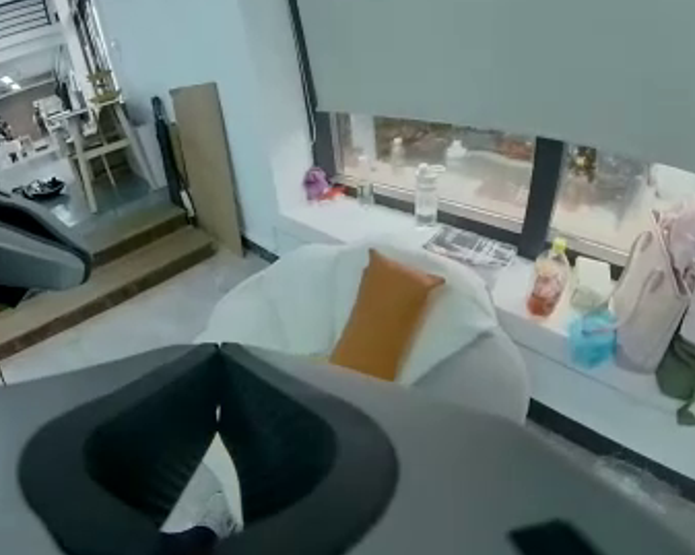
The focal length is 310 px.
<question>How far does the point at (481,46) lie from the point of view of this shot? (Unit: metres) Just the number.</question>
<answer>0.72</answer>
<question>From where this photo was taken, how far away is the cushion at (386,316)? (Unit: metres) Just the number.</question>
<answer>0.84</answer>
<question>the depth at the point at (295,271)? (Unit: metres) Just the number.</question>
<answer>1.02</answer>
<question>What's the camera depth reading for the point at (374,147)? (Unit: metres) Just the number.</question>
<answer>1.46</answer>
<question>The point at (62,207): how much farther than the point at (118,40)? (Unit: metres) Just the number.</question>
<answer>0.31</answer>
<question>How far does the camera sit from the point at (213,192)? (Unit: metres) Just the number.</question>
<answer>1.68</answer>
<question>Now find how far the cushion at (386,316) is from the point at (374,147). (Unit: metres) Just the number.</question>
<answer>0.94</answer>
